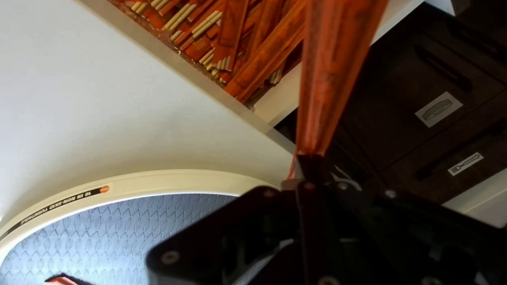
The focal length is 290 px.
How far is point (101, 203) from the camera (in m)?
0.288
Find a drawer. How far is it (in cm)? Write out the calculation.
Pixel: (462, 156)
Endpoints: (443, 131), (476, 183)
Size in the image = sqrt((476 - 443)^2 + (183 - 131)^2) = 62 px
Actual size ≈ 14.2 cm
Distance = focal length * actual size / size in the image = 290 * 14.2 / 62 = 66.4 cm
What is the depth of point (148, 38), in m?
0.250
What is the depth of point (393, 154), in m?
0.787
